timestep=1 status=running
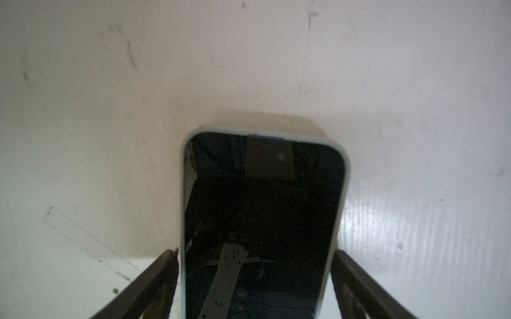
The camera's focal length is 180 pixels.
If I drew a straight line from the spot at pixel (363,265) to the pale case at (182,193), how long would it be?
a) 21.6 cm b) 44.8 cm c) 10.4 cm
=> c
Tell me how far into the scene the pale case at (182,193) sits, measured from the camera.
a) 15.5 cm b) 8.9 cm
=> b
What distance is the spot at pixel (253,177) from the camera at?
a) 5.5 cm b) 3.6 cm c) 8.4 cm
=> c
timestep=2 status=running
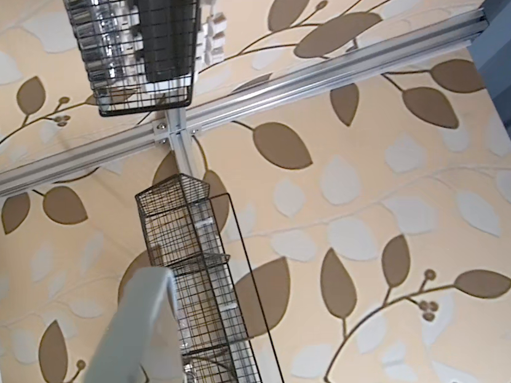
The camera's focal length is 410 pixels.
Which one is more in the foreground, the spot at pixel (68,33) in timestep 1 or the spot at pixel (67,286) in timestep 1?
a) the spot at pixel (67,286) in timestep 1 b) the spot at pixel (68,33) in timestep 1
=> b
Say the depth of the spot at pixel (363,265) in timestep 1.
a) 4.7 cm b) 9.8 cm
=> b
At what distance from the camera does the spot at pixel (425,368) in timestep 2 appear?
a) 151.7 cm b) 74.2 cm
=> b
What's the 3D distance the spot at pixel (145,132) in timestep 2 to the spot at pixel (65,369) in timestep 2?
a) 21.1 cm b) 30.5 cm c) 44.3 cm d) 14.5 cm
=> c
